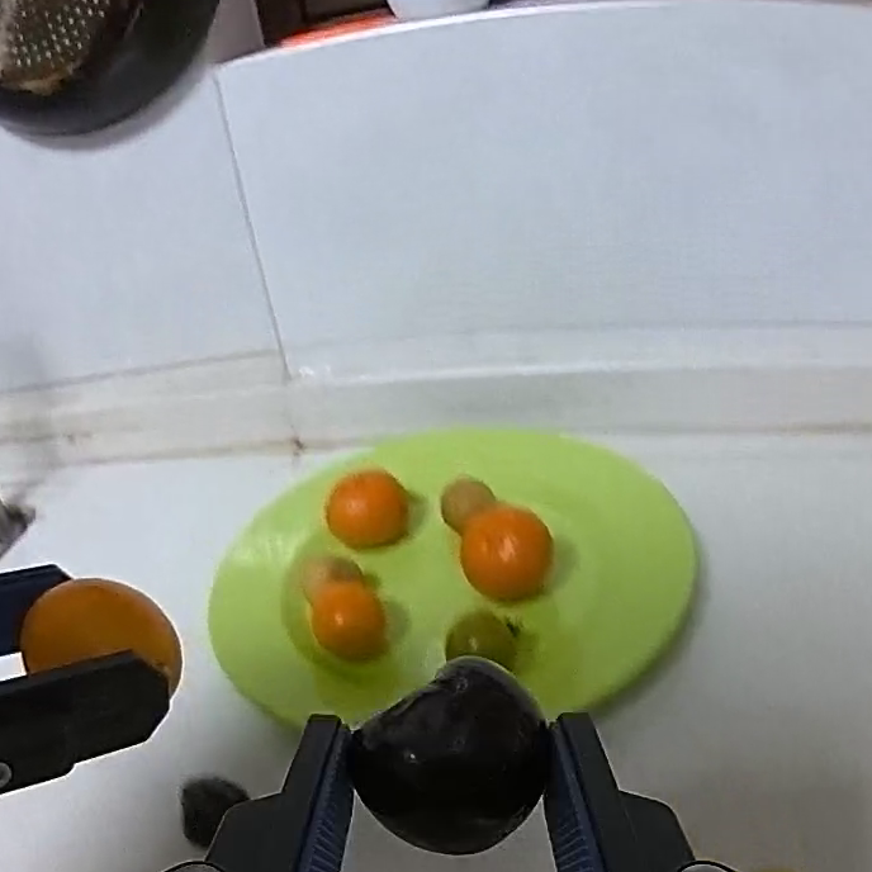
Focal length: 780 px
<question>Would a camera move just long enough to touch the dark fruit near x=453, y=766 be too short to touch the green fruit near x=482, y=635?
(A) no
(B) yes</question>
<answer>(B)</answer>
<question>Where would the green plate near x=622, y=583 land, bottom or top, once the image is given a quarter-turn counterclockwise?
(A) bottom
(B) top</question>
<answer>(B)</answer>
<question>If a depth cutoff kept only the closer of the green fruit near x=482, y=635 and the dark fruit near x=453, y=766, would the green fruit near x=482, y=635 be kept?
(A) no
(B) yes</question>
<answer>(A)</answer>
